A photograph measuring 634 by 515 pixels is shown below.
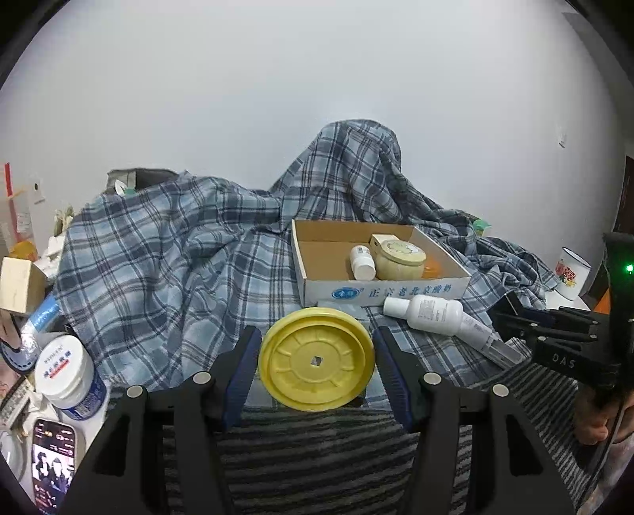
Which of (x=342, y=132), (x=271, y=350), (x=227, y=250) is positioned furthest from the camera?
(x=342, y=132)

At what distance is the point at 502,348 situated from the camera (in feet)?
0.70

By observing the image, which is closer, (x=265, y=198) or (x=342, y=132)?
(x=342, y=132)

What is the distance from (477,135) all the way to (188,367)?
88.3 centimetres

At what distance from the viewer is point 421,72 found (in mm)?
445

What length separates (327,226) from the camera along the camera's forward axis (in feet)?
1.38

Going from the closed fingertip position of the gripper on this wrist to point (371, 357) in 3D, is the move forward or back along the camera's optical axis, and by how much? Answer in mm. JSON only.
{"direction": "back", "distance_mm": 19}

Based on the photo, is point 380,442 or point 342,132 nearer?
point 380,442

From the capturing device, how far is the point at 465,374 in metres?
0.20

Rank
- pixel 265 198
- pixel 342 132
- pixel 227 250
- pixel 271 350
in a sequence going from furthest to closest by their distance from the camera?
1. pixel 265 198
2. pixel 342 132
3. pixel 227 250
4. pixel 271 350

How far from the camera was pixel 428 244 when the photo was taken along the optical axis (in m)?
0.41

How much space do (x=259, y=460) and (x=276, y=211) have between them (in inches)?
15.32

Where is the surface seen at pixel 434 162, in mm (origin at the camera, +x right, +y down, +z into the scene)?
(335, -301, 595)

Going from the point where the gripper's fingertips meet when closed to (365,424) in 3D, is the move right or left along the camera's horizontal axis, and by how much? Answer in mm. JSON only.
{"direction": "right", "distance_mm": 31}

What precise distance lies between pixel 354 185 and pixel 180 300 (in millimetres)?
339

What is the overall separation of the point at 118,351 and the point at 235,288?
0.501ft

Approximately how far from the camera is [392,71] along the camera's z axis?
1.444ft

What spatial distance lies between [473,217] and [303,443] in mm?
672

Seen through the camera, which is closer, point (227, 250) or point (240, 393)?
point (240, 393)

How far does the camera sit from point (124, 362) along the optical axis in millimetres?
157

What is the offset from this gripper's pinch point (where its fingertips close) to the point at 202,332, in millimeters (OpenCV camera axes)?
(-101, 23, 64)

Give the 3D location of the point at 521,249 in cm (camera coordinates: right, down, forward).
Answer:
(51.7, -4.6, 45.6)

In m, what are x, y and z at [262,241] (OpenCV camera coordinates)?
(-0.085, -0.040, 0.375)

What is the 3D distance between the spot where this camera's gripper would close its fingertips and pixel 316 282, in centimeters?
12.9

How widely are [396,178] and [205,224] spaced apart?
364mm

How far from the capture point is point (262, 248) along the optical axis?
0.35 m

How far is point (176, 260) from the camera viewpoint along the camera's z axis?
271 millimetres
